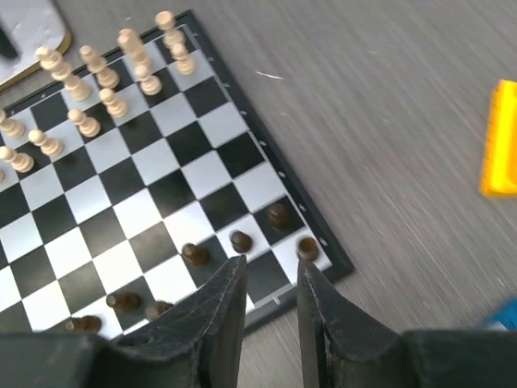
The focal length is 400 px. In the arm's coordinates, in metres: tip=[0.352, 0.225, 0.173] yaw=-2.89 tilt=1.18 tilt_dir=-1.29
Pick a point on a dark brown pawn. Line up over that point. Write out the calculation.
Dark brown pawn: pixel (124, 302)
Spot straight below the gripper: (286, 306)
Offset right in the image ~ -0.116 m
Offset up in the image ~ 0.001 m
Image right, in the arm's axes = (cos(yaw), sin(yaw)) = (cos(-2.89), sin(-2.89)) = (-0.969, -0.249)
Image up, in the arm's axes = (-sin(yaw), cos(yaw)) = (0.249, -0.969)
Move = offset right * image right + offset up * image up = -0.116 * (-0.969, -0.249) + 0.001 * (0.249, -0.969) = (0.113, 0.028) m
Target = tip + move = (0.352, 0.225) + (0.113, 0.028) = (0.465, 0.253) m
Length of the move = sqrt(0.113**2 + 0.028**2) = 0.116 m
Lined up already (within 0.02 m)? 0.116 >= 0.02, so no
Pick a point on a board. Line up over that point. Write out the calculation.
Board: pixel (64, 236)
Spot straight below the gripper: (286, 306)
Offset right in the image ~ -0.179 m
Offset up in the image ~ 0.055 m
Image right, in the arm's axes = (cos(yaw), sin(yaw)) = (cos(-2.89), sin(-2.89)) = (-0.969, -0.249)
Image up, in the arm's axes = (-sin(yaw), cos(yaw)) = (0.249, -0.969)
Move = offset right * image right + offset up * image up = -0.179 * (-0.969, -0.249) + 0.055 * (0.249, -0.969) = (0.187, -0.009) m
Target = tip + move = (0.352, 0.225) + (0.187, -0.009) = (0.539, 0.216) m
Length of the move = sqrt(0.187**2 + (-0.009)**2) = 0.187 m
Lined up already (within 0.02 m)? 0.187 >= 0.02, so no
